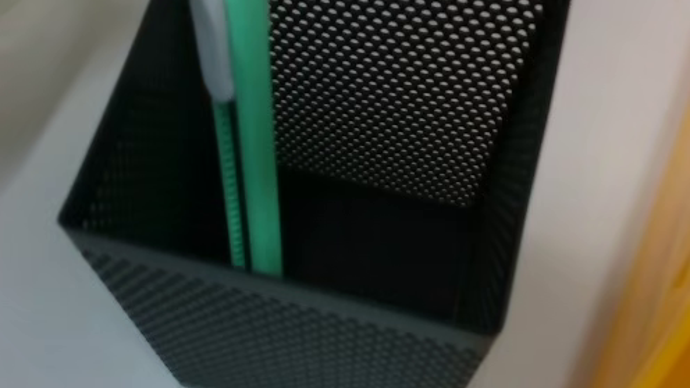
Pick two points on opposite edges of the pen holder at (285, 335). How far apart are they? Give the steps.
True span ≈ 7.0 cm
Edges: (102, 120), (527, 209)
Span in the image = √((527 - 102)² + (209 - 120)²) = 434 px
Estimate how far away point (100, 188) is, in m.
0.143
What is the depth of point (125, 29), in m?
0.273
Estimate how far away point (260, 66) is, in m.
0.165
